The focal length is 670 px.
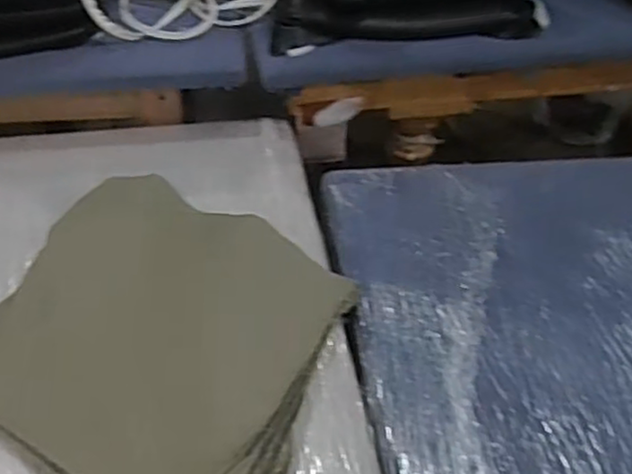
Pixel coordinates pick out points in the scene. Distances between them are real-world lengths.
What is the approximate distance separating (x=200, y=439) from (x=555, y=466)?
0.419 meters

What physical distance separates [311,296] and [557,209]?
0.516 meters

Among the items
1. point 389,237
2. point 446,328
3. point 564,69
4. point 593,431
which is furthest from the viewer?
point 564,69

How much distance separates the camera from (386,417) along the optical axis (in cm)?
87.5

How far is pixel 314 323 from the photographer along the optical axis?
896 mm

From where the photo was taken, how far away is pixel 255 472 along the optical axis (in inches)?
28.74

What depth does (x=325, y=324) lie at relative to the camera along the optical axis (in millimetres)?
907

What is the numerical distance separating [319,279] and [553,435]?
347 millimetres

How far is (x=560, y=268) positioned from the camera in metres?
1.076

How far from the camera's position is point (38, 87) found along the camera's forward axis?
1236mm

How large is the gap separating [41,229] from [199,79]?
1.358 feet

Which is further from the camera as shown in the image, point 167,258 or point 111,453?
point 167,258

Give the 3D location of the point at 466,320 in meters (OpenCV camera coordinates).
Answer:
(0.208, 0.116, 0.977)

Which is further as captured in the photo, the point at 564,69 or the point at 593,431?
the point at 564,69

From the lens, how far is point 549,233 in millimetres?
1126

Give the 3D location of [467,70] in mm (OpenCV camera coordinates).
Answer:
(278, -310, 1287)

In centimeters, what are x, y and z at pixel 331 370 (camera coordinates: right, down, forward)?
(1.9, 18.0, 91.8)

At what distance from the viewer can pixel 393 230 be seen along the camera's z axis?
3.541 ft

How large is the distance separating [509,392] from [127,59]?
862mm

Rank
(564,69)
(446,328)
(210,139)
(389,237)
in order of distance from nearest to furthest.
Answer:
(446,328), (389,237), (210,139), (564,69)

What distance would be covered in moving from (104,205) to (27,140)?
0.326m

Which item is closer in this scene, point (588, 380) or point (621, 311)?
point (588, 380)

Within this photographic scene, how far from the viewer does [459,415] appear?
0.870 m
